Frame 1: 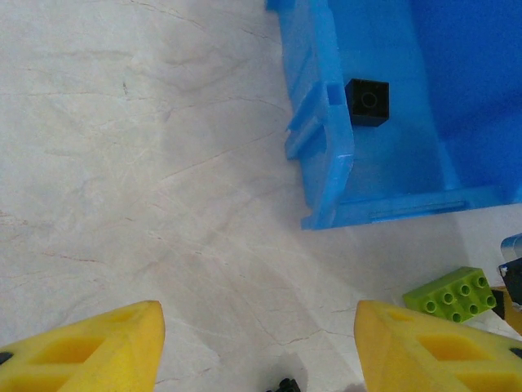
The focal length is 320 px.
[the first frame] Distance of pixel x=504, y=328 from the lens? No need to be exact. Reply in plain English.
The image puts pixel x=504, y=328 at a depth of 27 centimeters.
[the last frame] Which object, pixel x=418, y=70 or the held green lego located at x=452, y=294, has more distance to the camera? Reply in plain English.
Of the pair pixel x=418, y=70 and the held green lego located at x=452, y=294, the one farther out is pixel x=418, y=70.
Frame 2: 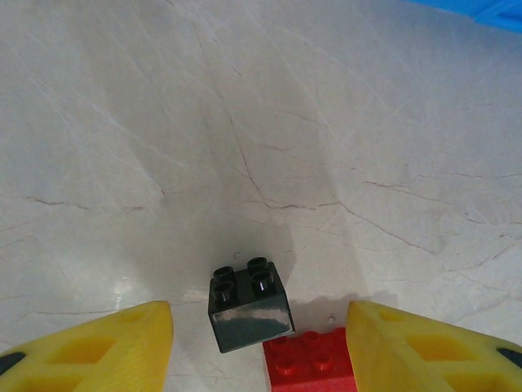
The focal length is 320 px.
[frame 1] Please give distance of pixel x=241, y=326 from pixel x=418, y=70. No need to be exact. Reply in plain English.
The direct distance between pixel x=241, y=326 and pixel x=418, y=70 works out to 27 centimeters.
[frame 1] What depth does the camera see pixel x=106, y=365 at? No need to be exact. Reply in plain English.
Pixel x=106, y=365 lies at roughly 6 centimeters from the camera.
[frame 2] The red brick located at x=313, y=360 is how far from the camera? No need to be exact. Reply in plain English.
From where the picture was taken, the red brick located at x=313, y=360 is about 14 centimeters away.
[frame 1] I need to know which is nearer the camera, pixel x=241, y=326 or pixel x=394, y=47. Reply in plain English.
Measured from the camera, the closer of pixel x=241, y=326 and pixel x=394, y=47 is pixel x=241, y=326.
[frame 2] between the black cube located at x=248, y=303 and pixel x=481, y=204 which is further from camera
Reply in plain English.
Comparing how far the black cube located at x=248, y=303 and pixel x=481, y=204 are from the camera, the farther is pixel x=481, y=204.
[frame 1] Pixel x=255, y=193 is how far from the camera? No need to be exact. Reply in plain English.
The distance from the camera to pixel x=255, y=193 is 26 centimeters.
